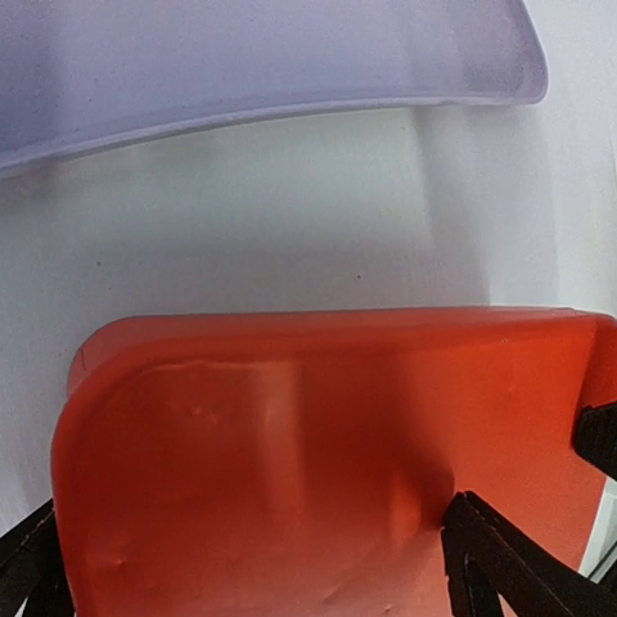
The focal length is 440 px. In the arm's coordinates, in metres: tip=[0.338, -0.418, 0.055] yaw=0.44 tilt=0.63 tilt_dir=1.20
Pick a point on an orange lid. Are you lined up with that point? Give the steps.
Orange lid: at (301, 450)
Spot straight below the gripper: (263, 526)
Error right in the image: about -0.003 m
Error up in the image: about 0.027 m
Image right, in the arm's axes = (cos(yaw), sin(yaw)) = (cos(0.44), sin(0.44)) = (0.905, 0.426)
Image up, in the arm's axes = (-sin(yaw), cos(yaw)) = (-0.426, 0.905)
Move = error right * image right + error up * image up = -0.003 * (0.905, 0.426) + 0.027 * (-0.426, 0.905) = (-0.014, 0.023) m
New position = tip + move = (0.338, -0.418) + (-0.014, 0.023) = (0.324, -0.395) m
Length of the move = sqrt((-0.014)^2 + 0.023^2) = 0.027 m
Lined up (within 0.02 m)? 0.027 >= 0.02, so no
